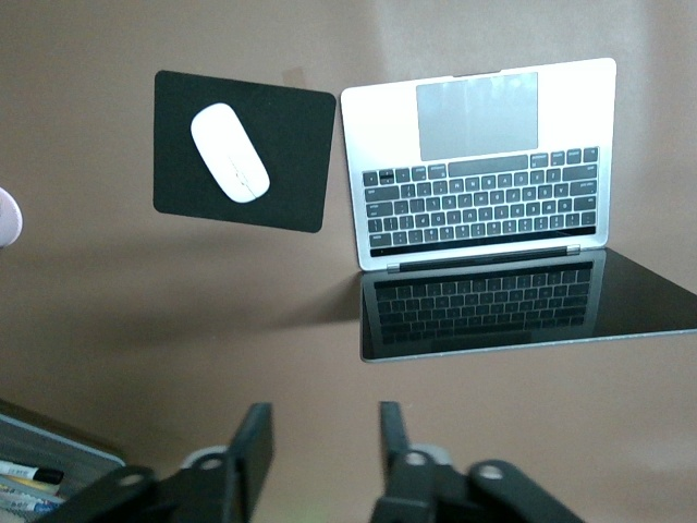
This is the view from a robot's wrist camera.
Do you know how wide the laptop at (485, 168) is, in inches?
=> 8.5 inches
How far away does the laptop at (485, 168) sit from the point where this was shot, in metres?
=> 0.487 metres
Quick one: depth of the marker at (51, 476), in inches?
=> 21.7 inches
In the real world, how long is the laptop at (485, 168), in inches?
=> 11.9 inches
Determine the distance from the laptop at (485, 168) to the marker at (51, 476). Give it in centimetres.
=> 67.7 centimetres
